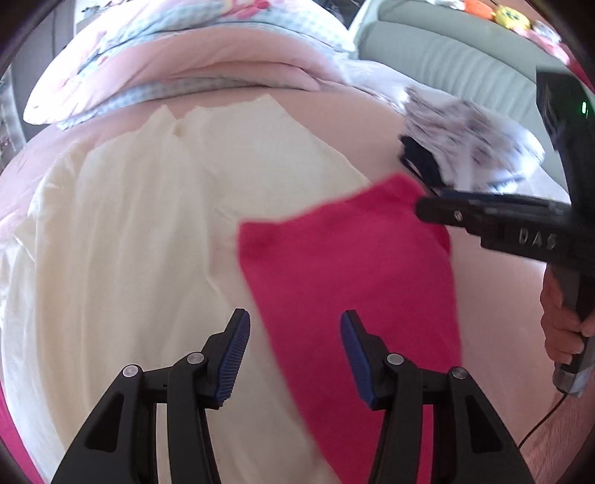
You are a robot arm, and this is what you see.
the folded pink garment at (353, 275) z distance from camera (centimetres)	15.8
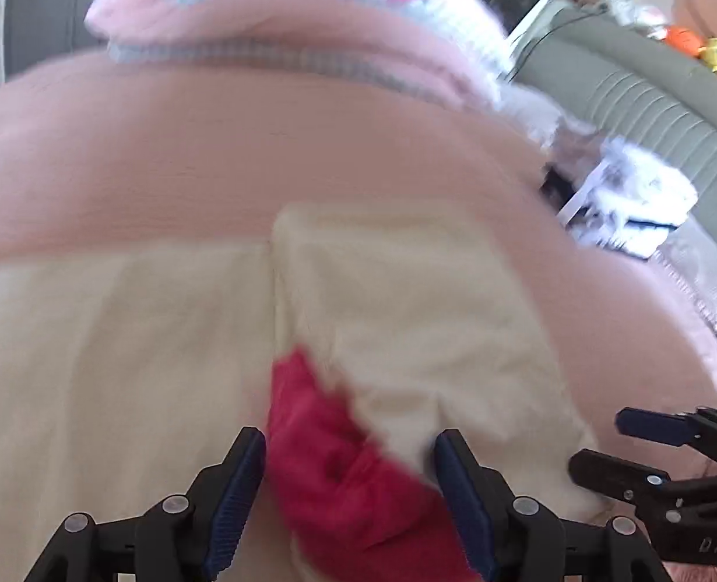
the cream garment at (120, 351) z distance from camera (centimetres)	15.4
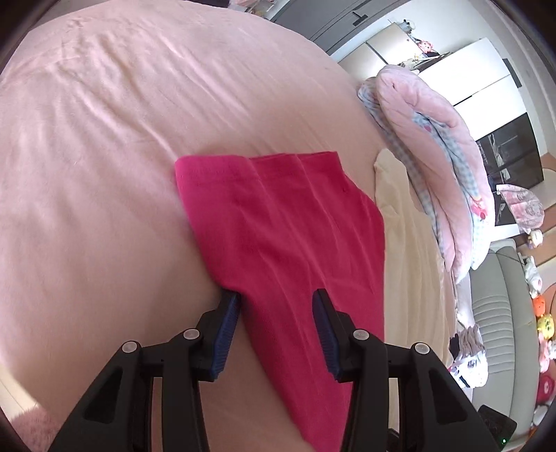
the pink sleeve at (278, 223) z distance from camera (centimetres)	15.0
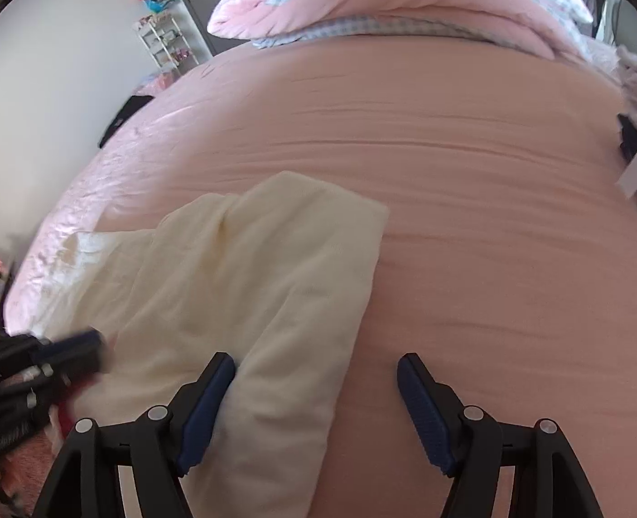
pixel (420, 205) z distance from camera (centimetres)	16.5
